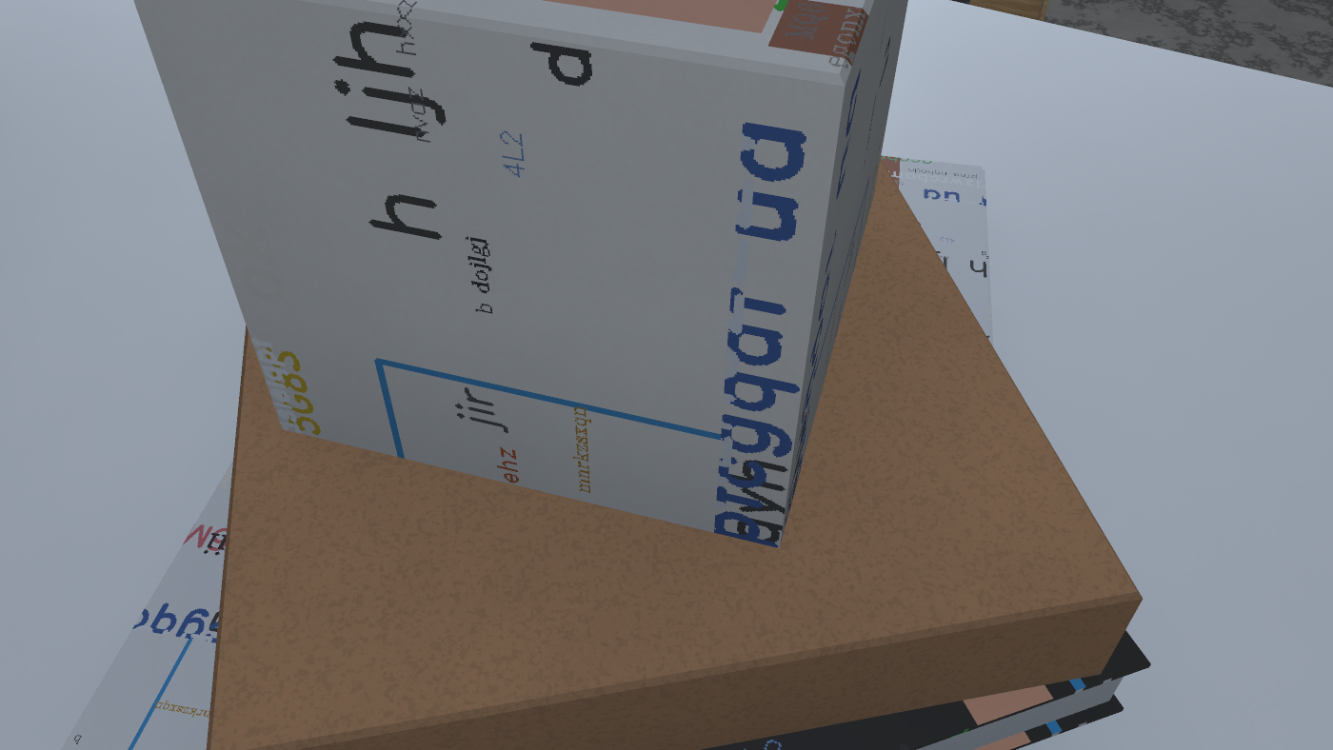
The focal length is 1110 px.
1. What is the distance between the camera and the surface at (463, 296)?
14.5 centimeters.
2. What depth does the camera see the surface at (626, 720) at?
15.4 centimeters.
3. Estimate depth: the surface at (539, 673).
14.9 centimeters.
4. Can you estimate how far the surface at (1247, 136) is from the surface at (539, 673)?
29.6 centimeters.
5. Need to know if the surface at (1247, 136) is further from the camera than the surface at (655, 420).
Yes.
6. Okay, how far behind the surface at (351, 226) does the surface at (1057, 333) sit?
13.4 centimeters.
7. Length of the straight line joining the surface at (351, 226) and the surface at (626, 720)?
7.6 centimeters.
